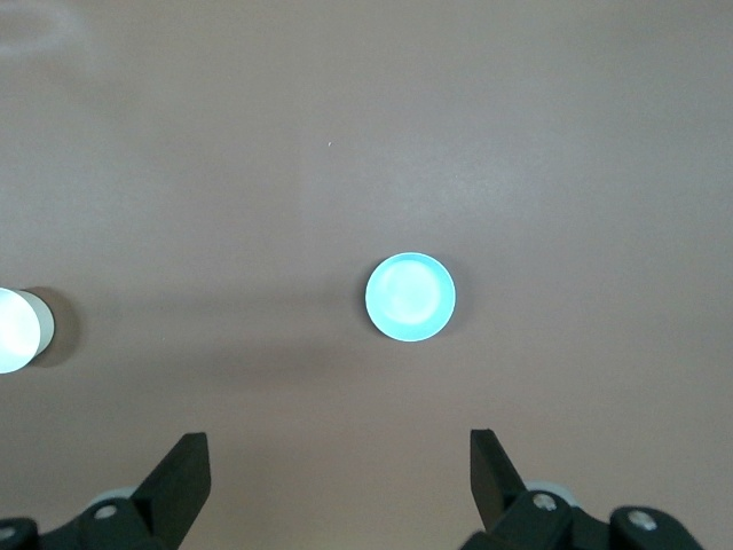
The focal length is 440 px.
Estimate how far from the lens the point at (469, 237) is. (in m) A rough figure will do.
About 0.63 m

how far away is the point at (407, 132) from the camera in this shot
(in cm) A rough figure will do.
About 61 cm

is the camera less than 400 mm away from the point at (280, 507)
No

